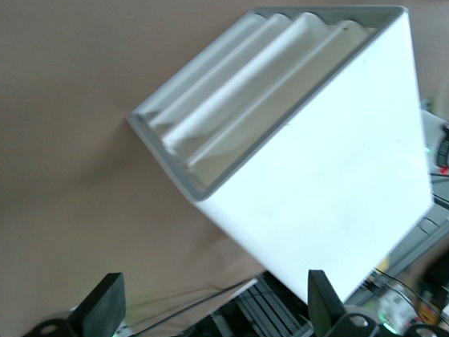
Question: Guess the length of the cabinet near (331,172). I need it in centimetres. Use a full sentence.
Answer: The estimate for the length of the cabinet near (331,172) is 43.0 centimeters.

